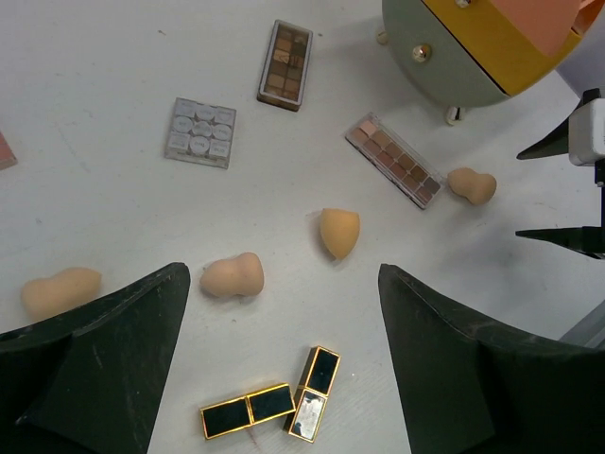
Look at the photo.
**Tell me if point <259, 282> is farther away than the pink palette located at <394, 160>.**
no

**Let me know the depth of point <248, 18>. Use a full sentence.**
Point <248, 18> is at a depth of 47.8 centimetres.

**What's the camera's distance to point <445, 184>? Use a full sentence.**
Point <445, 184> sits 46.1 centimetres from the camera.

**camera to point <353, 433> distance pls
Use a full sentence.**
The distance between the lens and point <353, 433> is 32.8 centimetres.

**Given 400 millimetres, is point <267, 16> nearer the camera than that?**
no

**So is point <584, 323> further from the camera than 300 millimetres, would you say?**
yes

